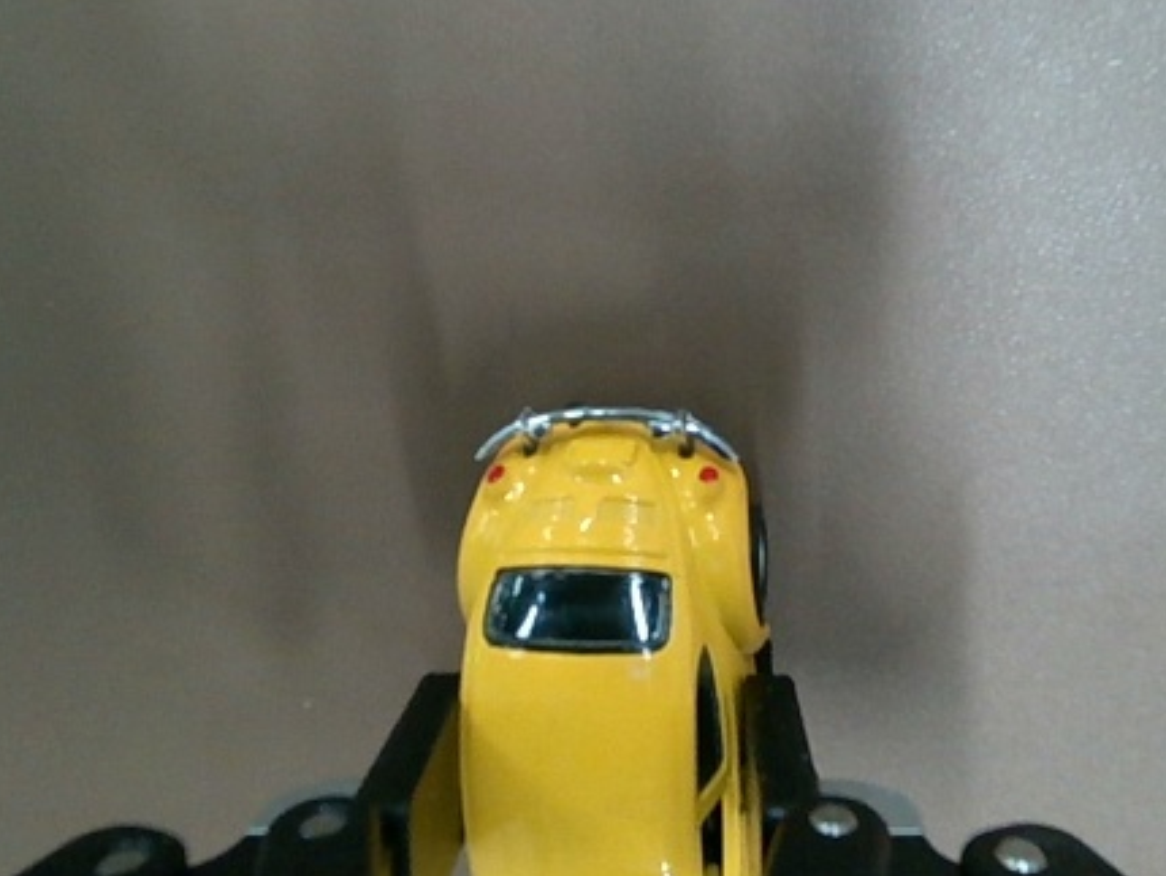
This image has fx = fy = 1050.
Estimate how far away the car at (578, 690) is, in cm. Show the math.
Real span ≈ 3.9 cm
Endpoints: (459, 690), (741, 690)
Span in pixels = 741 − 459 = 282 px
Distance from the camera = focal length × real span ÷ span in pixels = 1050 × 3.9 ÷ 282 = 14.5 cm
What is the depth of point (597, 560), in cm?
13.8
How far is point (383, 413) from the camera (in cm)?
17.3
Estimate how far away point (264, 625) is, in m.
0.183
